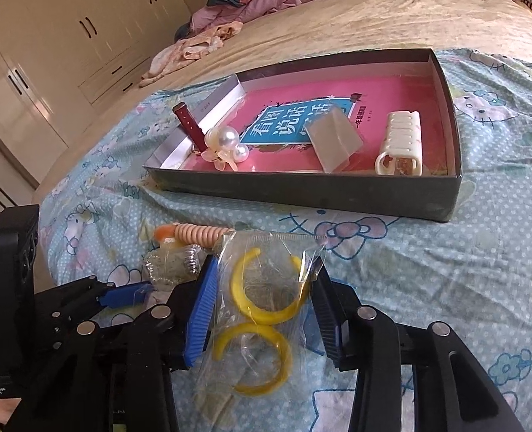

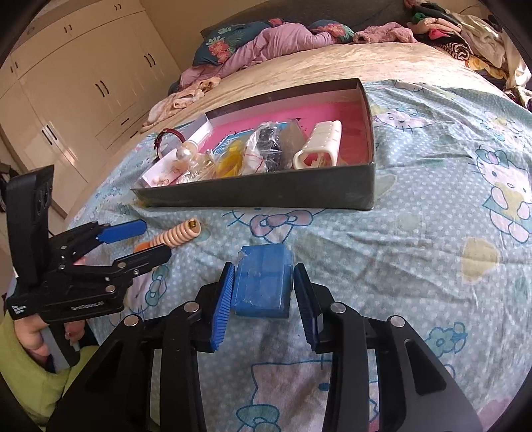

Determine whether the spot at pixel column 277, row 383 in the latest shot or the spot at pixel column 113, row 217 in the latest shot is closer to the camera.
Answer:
The spot at pixel column 277, row 383 in the latest shot
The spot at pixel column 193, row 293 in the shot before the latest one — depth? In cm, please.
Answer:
8.9 centimeters
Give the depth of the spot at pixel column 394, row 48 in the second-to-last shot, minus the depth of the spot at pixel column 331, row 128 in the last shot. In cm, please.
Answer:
17.6 centimeters
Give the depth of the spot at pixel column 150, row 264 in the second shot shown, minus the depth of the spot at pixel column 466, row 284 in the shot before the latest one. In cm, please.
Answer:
4.1 centimeters
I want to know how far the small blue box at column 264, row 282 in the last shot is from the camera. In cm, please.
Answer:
11.3 centimeters
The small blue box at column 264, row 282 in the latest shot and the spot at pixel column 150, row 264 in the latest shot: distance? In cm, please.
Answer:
10.4 centimeters
